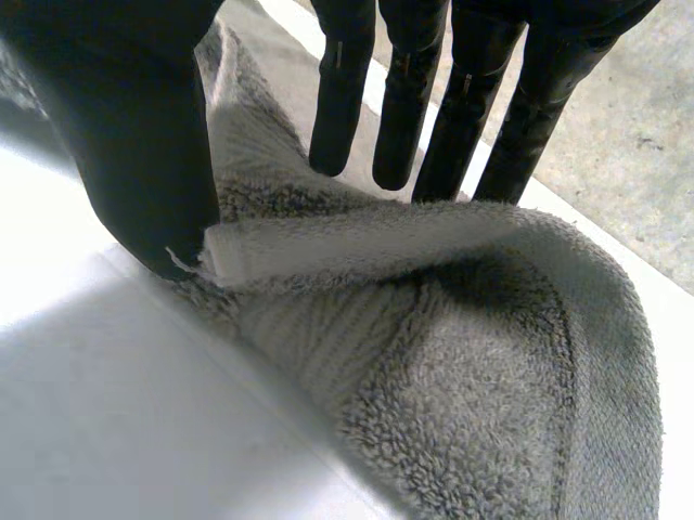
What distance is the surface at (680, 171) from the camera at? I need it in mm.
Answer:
495
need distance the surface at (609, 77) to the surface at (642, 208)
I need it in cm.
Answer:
16.4
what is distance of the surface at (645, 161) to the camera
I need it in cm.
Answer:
50.7
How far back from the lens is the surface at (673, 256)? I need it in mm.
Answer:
526
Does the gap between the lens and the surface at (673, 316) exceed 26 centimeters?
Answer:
Yes.
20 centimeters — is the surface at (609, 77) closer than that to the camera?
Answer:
No.
